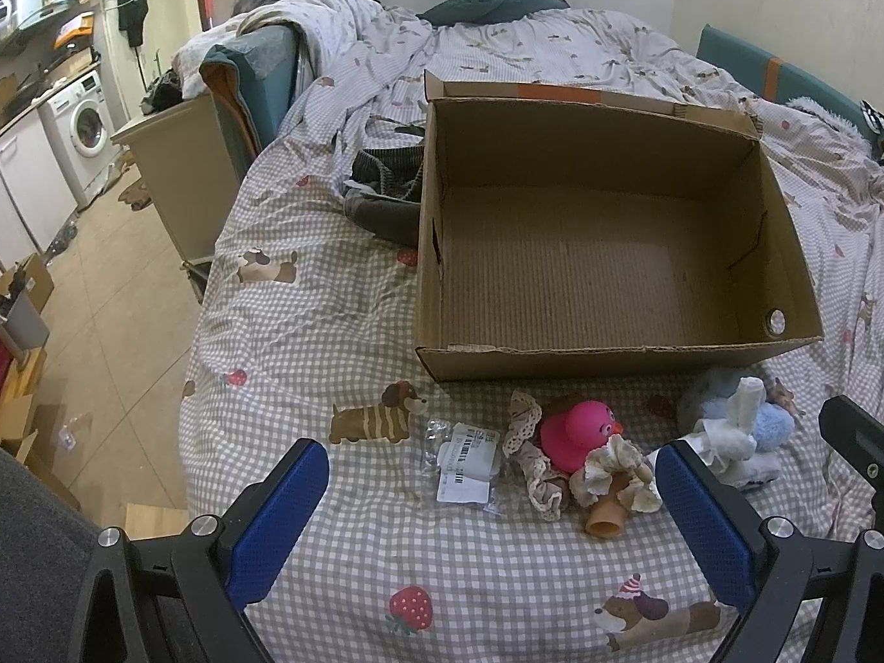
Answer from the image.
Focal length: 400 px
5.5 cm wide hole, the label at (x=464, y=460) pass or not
Yes
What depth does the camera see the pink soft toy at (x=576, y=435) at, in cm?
~21.4 cm
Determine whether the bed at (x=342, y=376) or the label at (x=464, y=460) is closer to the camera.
The label
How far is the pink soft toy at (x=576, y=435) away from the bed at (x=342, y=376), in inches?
~6.7 in
